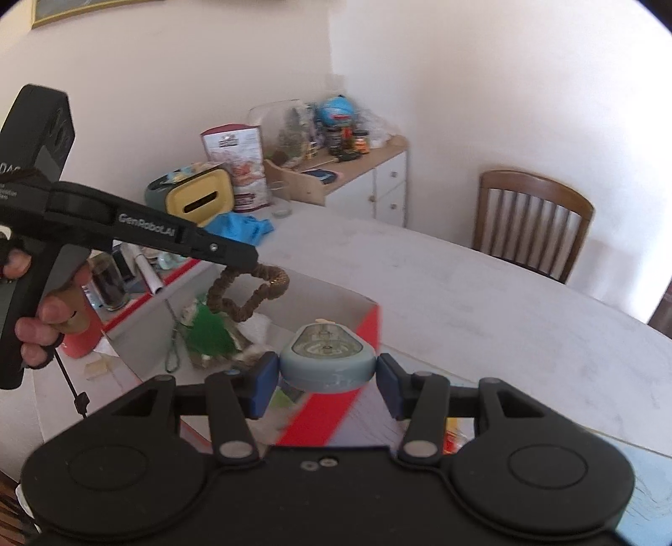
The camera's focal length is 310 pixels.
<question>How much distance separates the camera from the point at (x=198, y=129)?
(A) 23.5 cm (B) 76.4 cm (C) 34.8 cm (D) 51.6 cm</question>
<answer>(B)</answer>
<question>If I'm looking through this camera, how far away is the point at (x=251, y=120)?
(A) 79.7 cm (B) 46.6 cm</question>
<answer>(A)</answer>
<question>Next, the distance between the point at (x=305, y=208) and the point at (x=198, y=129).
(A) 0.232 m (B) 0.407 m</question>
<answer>(B)</answer>
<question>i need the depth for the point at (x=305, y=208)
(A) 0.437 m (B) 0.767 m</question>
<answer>(B)</answer>
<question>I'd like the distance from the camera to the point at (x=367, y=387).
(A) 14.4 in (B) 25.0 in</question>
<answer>(A)</answer>
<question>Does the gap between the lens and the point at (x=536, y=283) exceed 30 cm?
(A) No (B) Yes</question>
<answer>(B)</answer>
